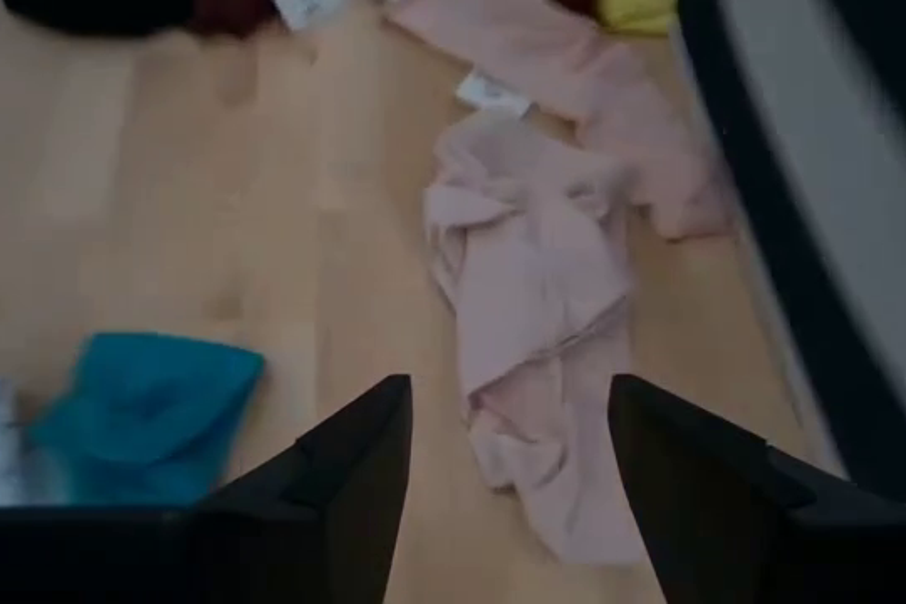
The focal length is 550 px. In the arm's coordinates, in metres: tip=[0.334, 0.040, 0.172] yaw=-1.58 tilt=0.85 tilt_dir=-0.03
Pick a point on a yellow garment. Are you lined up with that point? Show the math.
Yellow garment: pixel (653, 24)
Where the gripper would land if lowered vertically: (471, 511)
Gap right in the picture ≈ 0.137 m
Gap up in the picture ≈ 0.340 m
Picture right, in the arm's axes = (cos(yaw), sin(yaw)) = (cos(-1.58), sin(-1.58)) = (-0.009, -1.000)
Picture up, in the arm's axes = (-sin(yaw), cos(yaw)) = (1.000, -0.009)
Move = gap right · picture right + gap up · picture up = 0.137 · (-0.009, -1.000) + 0.340 · (1.000, -0.009) = (0.339, -0.140) m
New position = tip + move = (0.334, 0.040) + (0.339, -0.140) = (0.673, -0.100) m
Distance to move = √(0.339² + (-0.140)²) = 0.367 m
Lined up (within 0.02 m)? 0.367 ≥ 0.02, so no
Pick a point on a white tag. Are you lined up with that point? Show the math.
White tag: pixel (482, 93)
Where the gripper would land if lowered vertically: (471, 511)
Gap right in the picture ≈ 0.009 m
Gap up in the picture ≈ 0.271 m
Picture right, in the arm's axes = (cos(yaw), sin(yaw)) = (cos(-1.58), sin(-1.58)) = (-0.009, -1.000)
Picture up, in the arm's axes = (-sin(yaw), cos(yaw)) = (1.000, -0.009)
Move = gap right · picture right + gap up · picture up = 0.009 · (-0.009, -1.000) + 0.271 · (1.000, -0.009) = (0.271, -0.011) m
New position = tip + move = (0.334, 0.040) + (0.271, -0.011) = (0.605, 0.029) m
Distance to move = √(0.271² + (-0.011)²) = 0.271 m
Lined up (within 0.02 m)? 0.271 ≥ 0.02, so no
